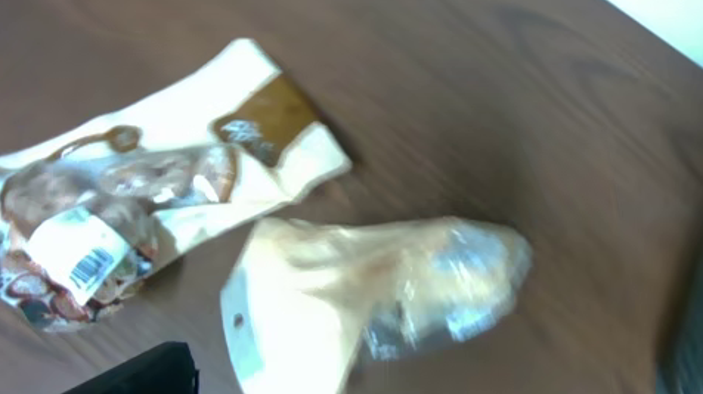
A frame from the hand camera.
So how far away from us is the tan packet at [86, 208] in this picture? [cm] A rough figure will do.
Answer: Close to 27 cm.
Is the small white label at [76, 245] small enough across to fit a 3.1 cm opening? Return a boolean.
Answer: false
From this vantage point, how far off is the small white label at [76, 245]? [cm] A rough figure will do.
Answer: Depth: 26 cm.
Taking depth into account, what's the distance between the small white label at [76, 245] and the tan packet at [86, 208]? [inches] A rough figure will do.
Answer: roughly 1 in
